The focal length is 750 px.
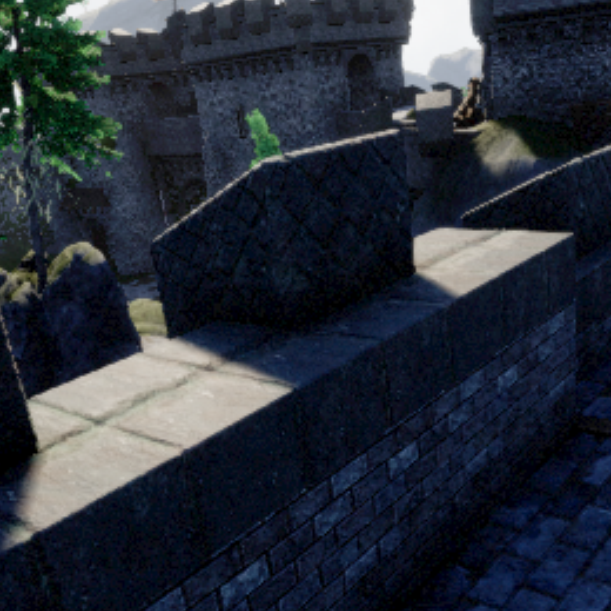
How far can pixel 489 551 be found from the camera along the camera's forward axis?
4.87 meters

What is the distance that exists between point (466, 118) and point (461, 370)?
99.6ft

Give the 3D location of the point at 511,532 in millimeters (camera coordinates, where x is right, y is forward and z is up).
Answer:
(1440, 5035, -1586)

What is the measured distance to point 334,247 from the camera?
4711 millimetres

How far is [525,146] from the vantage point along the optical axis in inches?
1052

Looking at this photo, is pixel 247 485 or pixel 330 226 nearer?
pixel 247 485

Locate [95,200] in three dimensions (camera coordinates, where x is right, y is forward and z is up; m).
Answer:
(-16.26, 60.91, 7.91)

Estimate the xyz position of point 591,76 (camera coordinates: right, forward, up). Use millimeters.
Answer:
(10554, 27883, 8291)

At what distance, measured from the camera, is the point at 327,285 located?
4.69 metres

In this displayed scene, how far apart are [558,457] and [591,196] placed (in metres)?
3.01

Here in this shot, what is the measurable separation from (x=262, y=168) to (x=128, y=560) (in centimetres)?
224

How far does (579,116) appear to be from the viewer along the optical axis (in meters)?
27.0

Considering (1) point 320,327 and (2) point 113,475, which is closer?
(2) point 113,475

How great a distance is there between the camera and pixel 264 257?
4.44 metres

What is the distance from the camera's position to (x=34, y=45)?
22.2 metres

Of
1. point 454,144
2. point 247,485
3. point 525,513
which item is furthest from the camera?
point 454,144

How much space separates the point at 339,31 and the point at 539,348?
42.9 m

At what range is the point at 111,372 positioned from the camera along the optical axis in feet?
13.8

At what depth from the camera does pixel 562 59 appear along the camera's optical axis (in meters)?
27.9

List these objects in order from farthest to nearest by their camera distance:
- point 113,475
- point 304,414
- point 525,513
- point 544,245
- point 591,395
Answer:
point 591,395 → point 544,245 → point 525,513 → point 304,414 → point 113,475

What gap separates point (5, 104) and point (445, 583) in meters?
21.4

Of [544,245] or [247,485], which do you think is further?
[544,245]

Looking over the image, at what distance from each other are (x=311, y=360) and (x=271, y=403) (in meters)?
0.51
